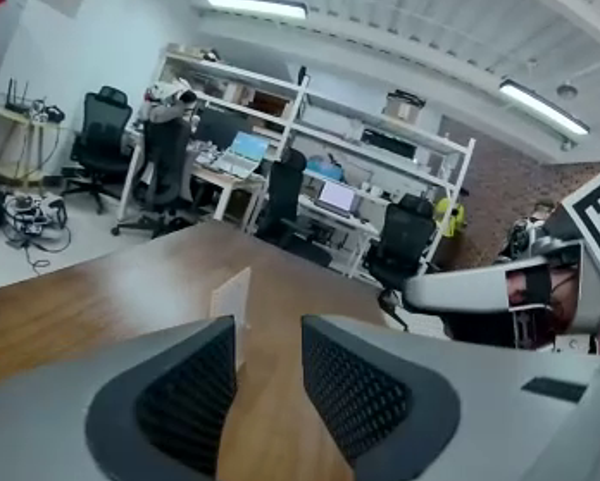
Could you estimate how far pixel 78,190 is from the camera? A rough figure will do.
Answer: approx. 6 feet
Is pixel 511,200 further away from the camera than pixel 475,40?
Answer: yes
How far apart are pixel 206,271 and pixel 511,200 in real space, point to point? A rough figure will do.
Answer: approx. 17 feet
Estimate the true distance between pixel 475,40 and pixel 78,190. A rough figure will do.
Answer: approx. 14 feet
